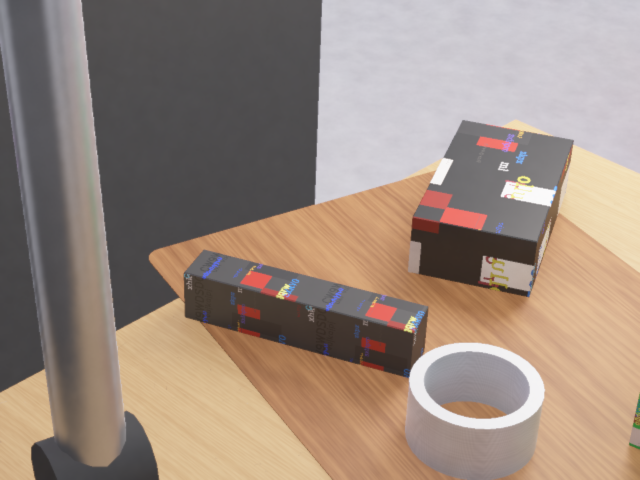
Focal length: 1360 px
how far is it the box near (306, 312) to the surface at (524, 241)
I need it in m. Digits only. 0.197
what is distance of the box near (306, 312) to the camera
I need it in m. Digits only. 1.052
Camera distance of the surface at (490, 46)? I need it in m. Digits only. 3.507
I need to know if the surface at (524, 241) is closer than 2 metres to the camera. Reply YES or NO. YES
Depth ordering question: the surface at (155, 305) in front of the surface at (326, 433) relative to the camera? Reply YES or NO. NO
